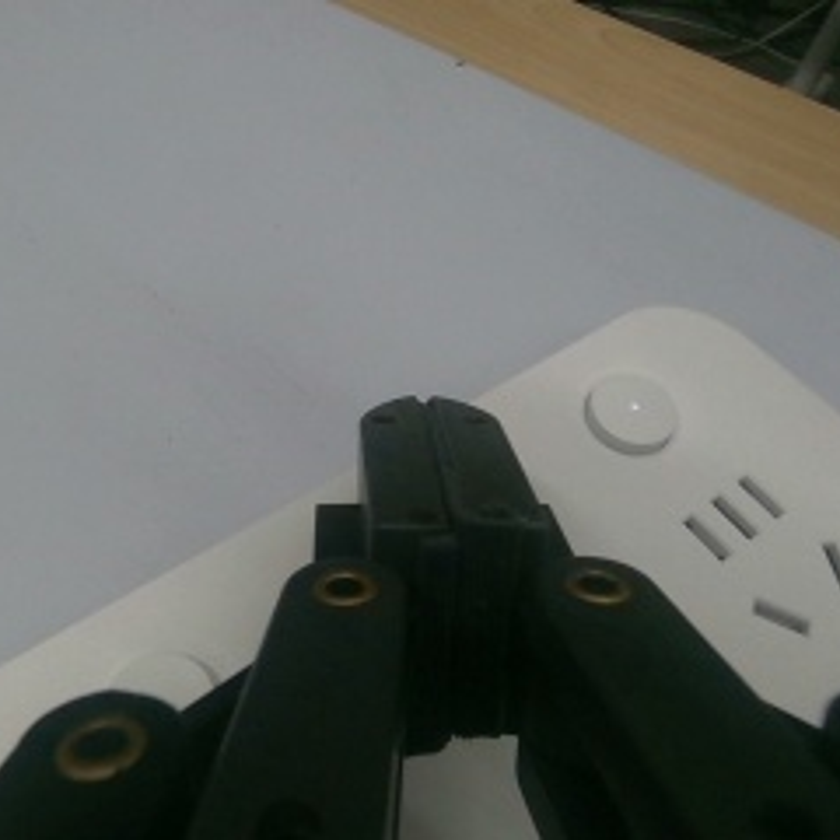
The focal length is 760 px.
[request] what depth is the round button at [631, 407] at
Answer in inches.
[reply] 4.8
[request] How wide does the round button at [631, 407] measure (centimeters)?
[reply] 1.5
